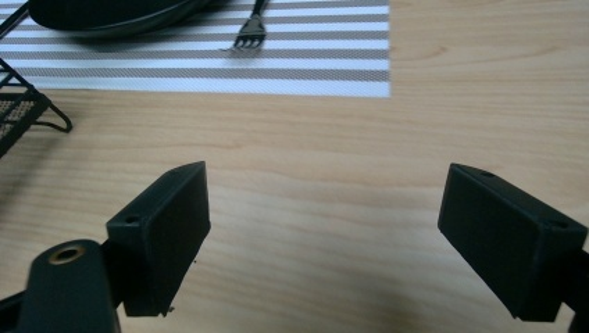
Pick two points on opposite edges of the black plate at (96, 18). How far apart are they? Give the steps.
Real size ≈ 13.3 cm
Edges: (32, 18), (184, 18)
Size in pixels = 184 - 32 = 152 px
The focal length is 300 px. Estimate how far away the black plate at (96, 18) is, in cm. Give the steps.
Depth = focal length * real size / size in pixels = 300 * 13.3 / 152 = 26.2 cm
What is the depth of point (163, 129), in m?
0.20
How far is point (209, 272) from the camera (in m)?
0.14
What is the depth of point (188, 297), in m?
0.13
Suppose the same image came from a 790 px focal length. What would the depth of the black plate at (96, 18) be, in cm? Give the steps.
Depth = focal length * real size / size in pixels = 790 * 13.3 / 152 = 69.1 cm
